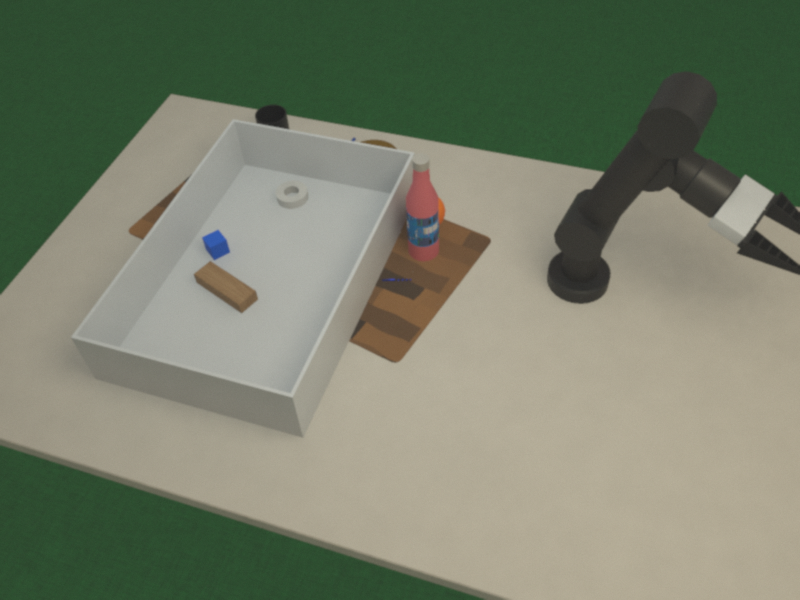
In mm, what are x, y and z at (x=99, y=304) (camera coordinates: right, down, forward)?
(-512, 8, 1383)

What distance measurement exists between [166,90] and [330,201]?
2.154 m

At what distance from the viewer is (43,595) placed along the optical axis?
210.8cm

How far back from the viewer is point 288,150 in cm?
170.3

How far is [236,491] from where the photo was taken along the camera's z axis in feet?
4.190

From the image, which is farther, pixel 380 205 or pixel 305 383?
pixel 380 205

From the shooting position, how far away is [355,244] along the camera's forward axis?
1609mm

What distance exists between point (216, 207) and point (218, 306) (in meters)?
0.274

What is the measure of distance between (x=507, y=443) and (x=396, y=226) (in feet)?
1.653

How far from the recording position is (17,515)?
7.408 feet

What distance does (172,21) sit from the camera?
3.895 m

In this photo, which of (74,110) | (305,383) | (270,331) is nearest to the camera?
(305,383)

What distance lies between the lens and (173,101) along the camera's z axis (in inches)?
76.85

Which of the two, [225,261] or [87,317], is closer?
[87,317]

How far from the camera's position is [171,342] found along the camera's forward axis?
1.470 m

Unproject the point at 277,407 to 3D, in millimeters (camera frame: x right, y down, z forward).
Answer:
(-194, 170, 1282)
